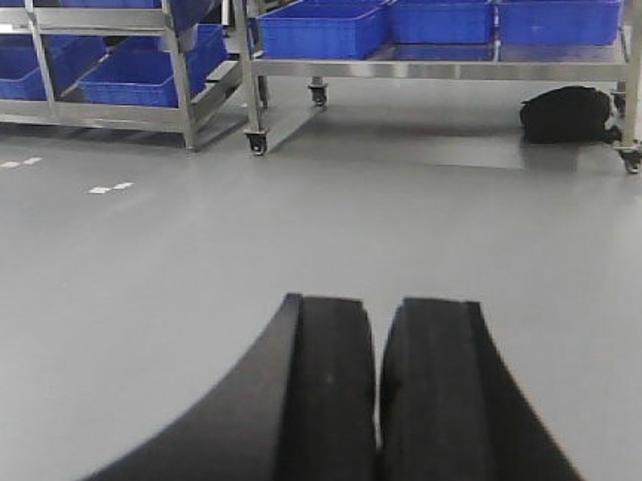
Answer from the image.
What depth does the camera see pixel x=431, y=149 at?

2.77 meters

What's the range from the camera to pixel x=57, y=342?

1.79 meters

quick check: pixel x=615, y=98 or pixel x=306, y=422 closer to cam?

pixel x=306, y=422

